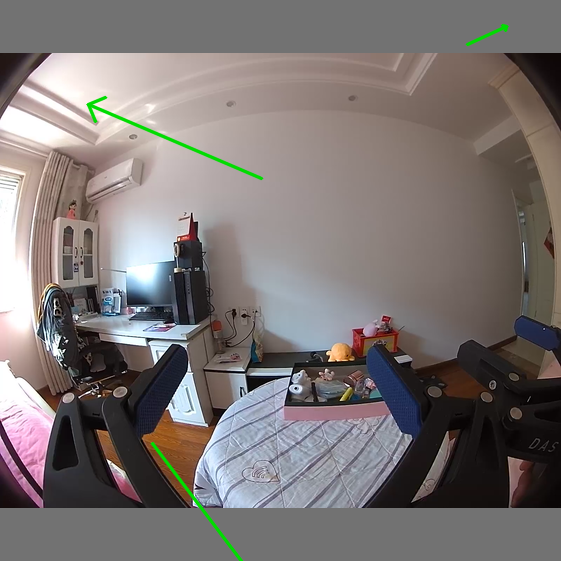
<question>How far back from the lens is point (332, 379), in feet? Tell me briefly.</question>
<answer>2.1 feet from the camera.</answer>
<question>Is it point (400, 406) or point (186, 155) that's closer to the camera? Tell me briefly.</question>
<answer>Point (400, 406).</answer>
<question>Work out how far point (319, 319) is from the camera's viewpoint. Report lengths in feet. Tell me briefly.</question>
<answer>About 5.5 feet from the camera.</answer>
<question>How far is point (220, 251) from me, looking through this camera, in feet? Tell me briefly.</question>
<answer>About 5.6 feet from the camera.</answer>
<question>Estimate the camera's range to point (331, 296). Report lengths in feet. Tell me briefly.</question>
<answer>Around 5.5 feet.</answer>
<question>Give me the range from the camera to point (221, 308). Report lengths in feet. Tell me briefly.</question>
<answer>Roughly 5.7 feet.</answer>
